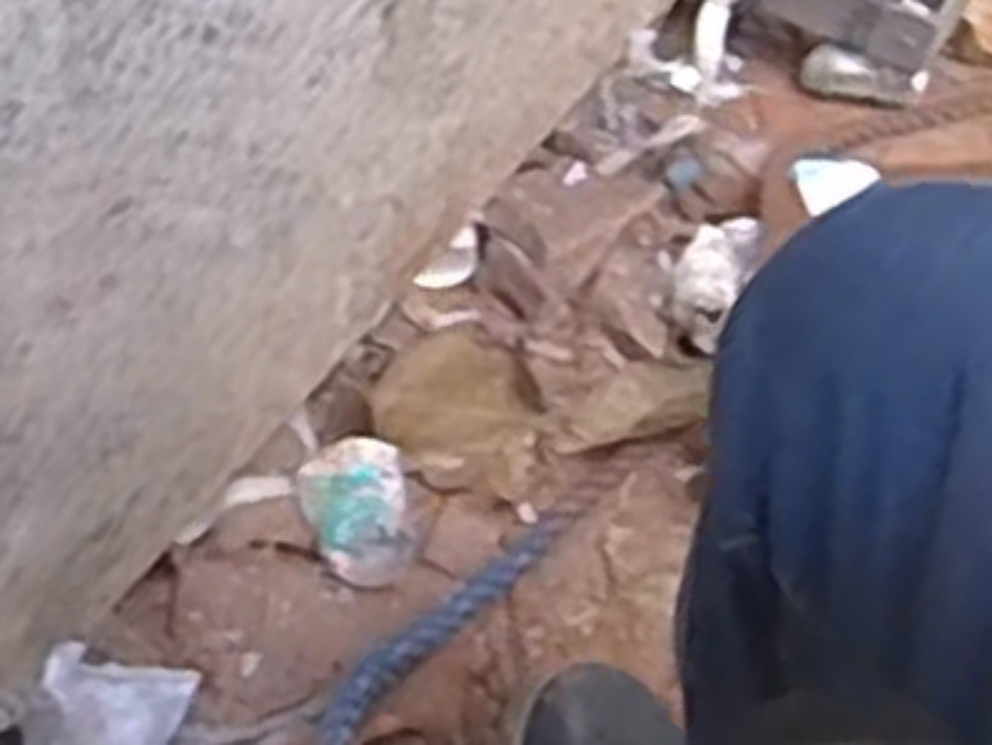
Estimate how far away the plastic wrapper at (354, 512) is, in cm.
103.9
